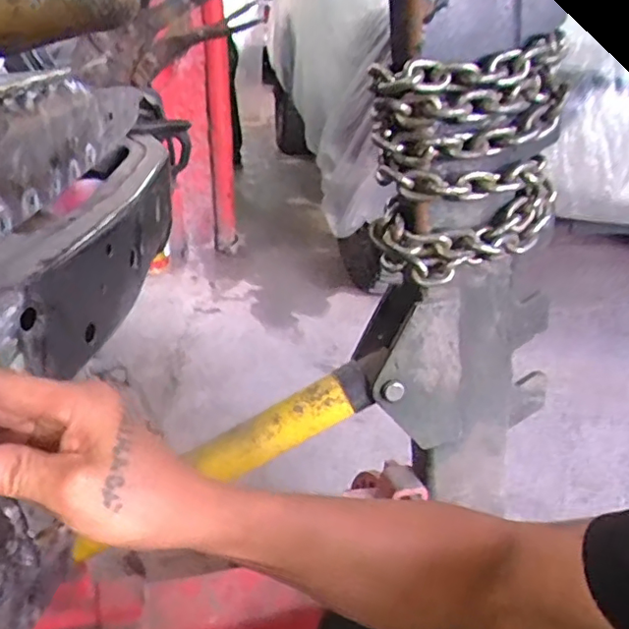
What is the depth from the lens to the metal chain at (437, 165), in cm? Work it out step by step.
Edge pixels: (429, 59), (429, 286)
Physical size across the view: about 24.8 cm
Size in pixels = 286 - 59 = 227 px
Focal length: about 600 px
Depth = focal length * physical size / size in pixels = 600 * 24.8 / 227 = 65.6 cm
